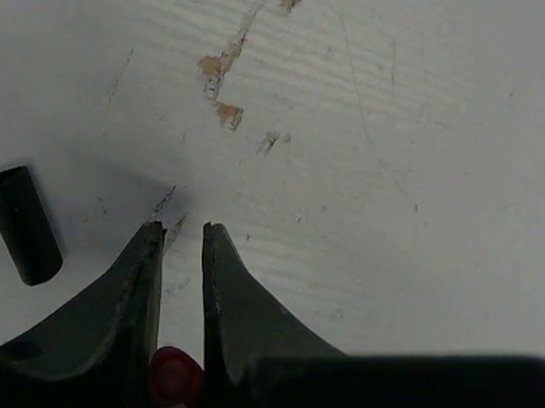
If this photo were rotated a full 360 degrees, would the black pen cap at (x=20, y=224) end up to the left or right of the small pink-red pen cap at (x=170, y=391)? left
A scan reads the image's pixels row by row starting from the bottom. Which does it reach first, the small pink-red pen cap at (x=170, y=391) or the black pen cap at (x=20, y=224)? the small pink-red pen cap
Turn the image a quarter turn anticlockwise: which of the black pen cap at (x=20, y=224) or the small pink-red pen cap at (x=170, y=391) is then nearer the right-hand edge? the small pink-red pen cap
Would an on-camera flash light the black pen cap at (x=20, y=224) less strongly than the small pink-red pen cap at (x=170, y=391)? yes
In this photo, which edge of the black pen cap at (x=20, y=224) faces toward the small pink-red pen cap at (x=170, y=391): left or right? right
